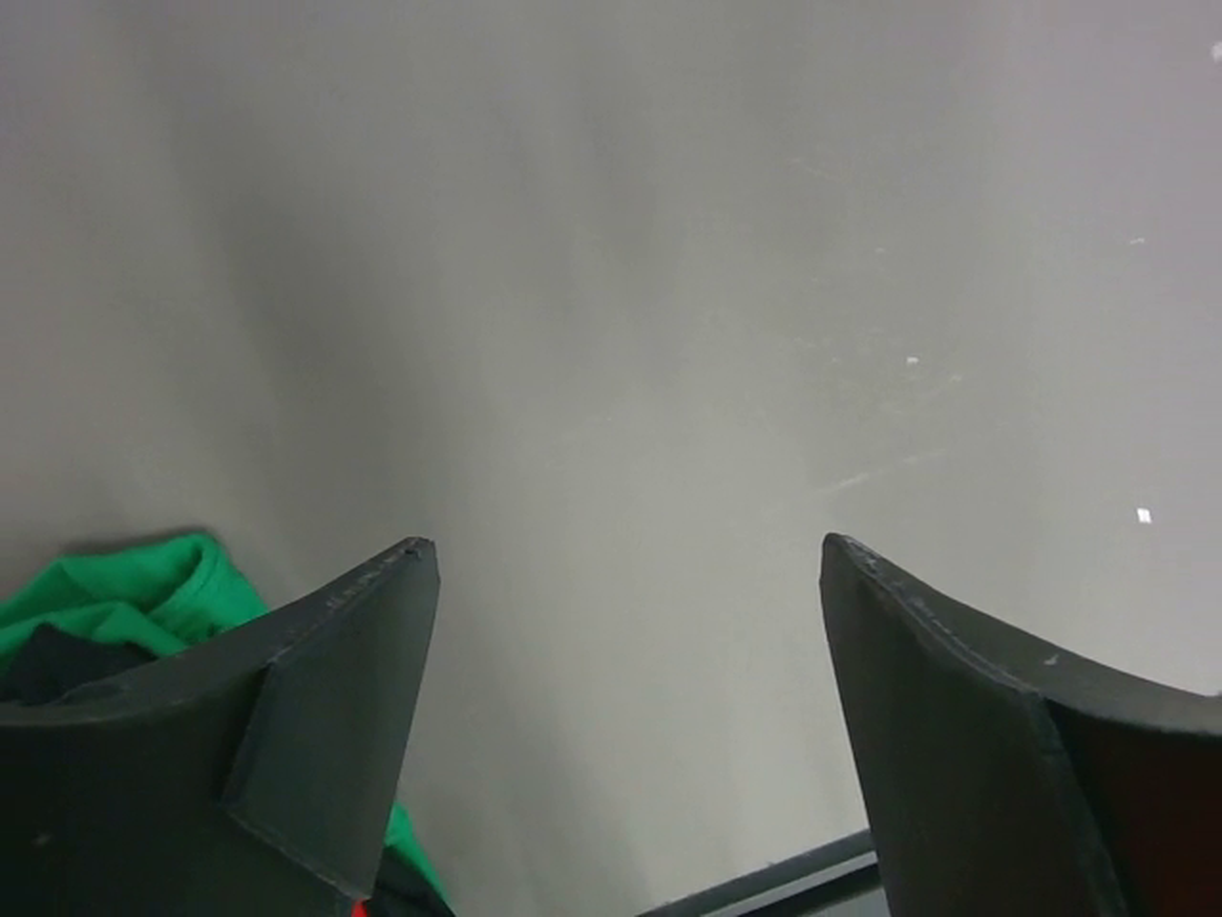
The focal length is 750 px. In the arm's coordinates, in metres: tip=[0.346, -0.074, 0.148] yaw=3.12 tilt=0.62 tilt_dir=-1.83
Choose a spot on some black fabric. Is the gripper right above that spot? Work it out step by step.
Black fabric: at (52, 663)
Where the gripper would land: (571, 417)
Gap right in the image ≈ -0.159 m
Gap up in the image ≈ -0.055 m
Image right, in the arm's axes = (cos(yaw), sin(yaw)) = (cos(3.12), sin(3.12)) = (-1.000, 0.022)
Image up, in the arm's axes = (-sin(yaw), cos(yaw)) = (-0.022, -1.000)
Move = gap right * image right + gap up * image up = -0.159 * (-1.000, 0.022) + (-0.055) * (-0.022, -1.000) = (0.160, 0.052) m
New position = tip + move = (0.346, -0.074) + (0.160, 0.052) = (0.506, -0.022) m
Distance to move = sqrt(0.160^2 + 0.052^2) = 0.168 m
Lined up (within 0.02 m)? 0.168 >= 0.02, so no
